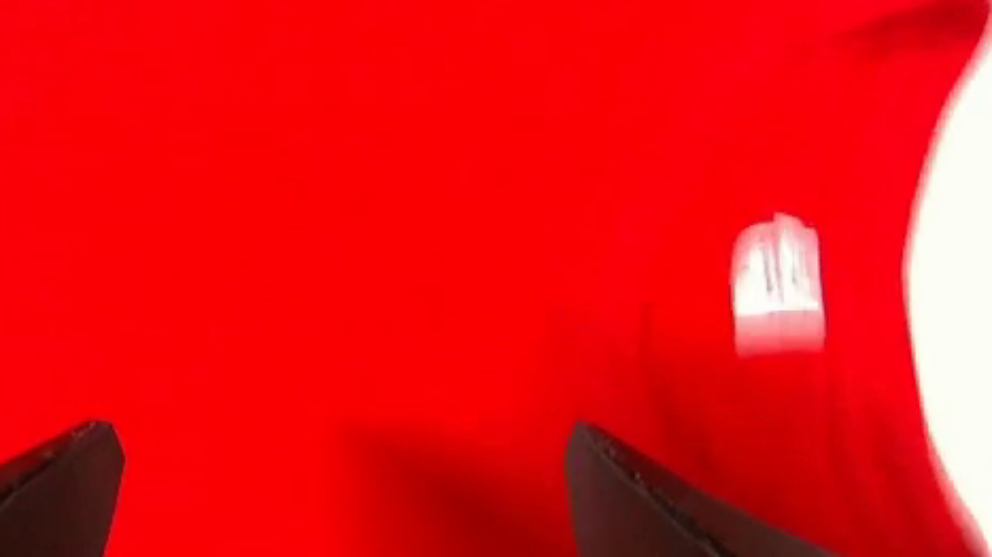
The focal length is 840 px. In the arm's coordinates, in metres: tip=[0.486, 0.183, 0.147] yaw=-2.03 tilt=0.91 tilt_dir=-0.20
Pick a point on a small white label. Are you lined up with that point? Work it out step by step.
Small white label: at (774, 271)
Going straight down, the gripper lands at: (479, 392)
Offset right in the picture ≈ 0.087 m
Offset up in the picture ≈ 0.039 m
Picture right, in the arm's axes = (cos(yaw), sin(yaw)) = (cos(-2.03), sin(-2.03)) = (-0.443, -0.896)
Picture up, in the arm's axes = (-sin(yaw), cos(yaw)) = (0.896, -0.443)
Move = offset right × picture right + offset up × picture up = 0.087 × (-0.443, -0.896) + 0.039 × (0.896, -0.443) = (-0.004, -0.095) m
Goal = tip + move = (0.486, 0.183) + (-0.004, -0.095) = (0.482, 0.088) m
Length of the move = √((-0.004)² + (-0.095)²) = 0.095 m
Lined up (within 0.02 m)? 0.095 ≥ 0.02, so no
